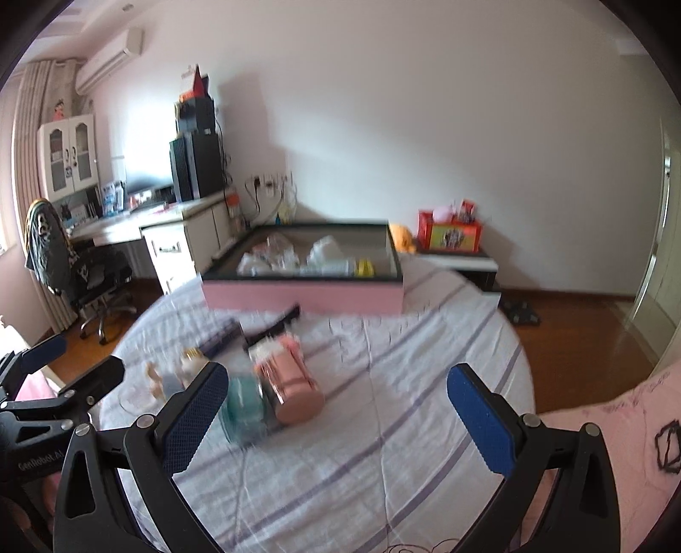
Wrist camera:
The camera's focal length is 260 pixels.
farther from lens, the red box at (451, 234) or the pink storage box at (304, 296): red box
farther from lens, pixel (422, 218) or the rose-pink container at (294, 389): pixel (422, 218)
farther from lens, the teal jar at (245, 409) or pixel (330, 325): pixel (330, 325)
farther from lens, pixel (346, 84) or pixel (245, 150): pixel (245, 150)
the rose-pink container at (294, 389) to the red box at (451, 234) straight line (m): 1.30
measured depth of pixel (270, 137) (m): 1.29
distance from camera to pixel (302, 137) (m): 1.28
